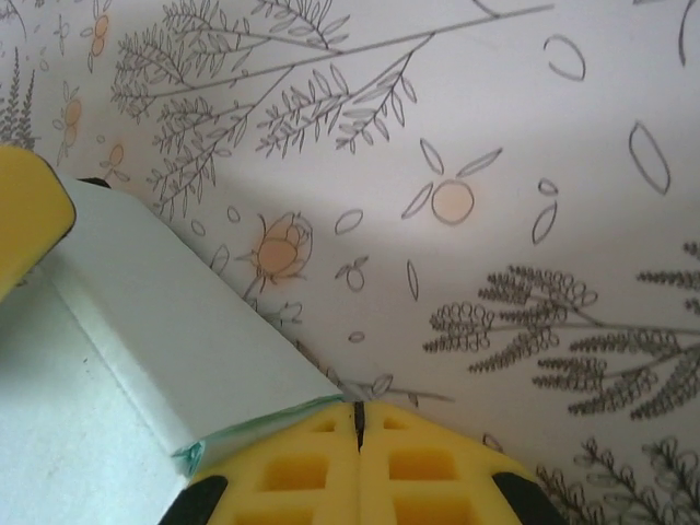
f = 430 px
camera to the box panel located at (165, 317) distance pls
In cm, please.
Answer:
8.5 cm.
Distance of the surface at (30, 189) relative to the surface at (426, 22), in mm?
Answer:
87 mm.
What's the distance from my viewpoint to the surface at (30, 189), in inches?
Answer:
2.9 in.
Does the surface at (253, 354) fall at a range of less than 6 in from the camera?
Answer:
Yes.
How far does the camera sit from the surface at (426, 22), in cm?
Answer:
9.6 cm.
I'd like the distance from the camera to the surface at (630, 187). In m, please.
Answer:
0.073 m.
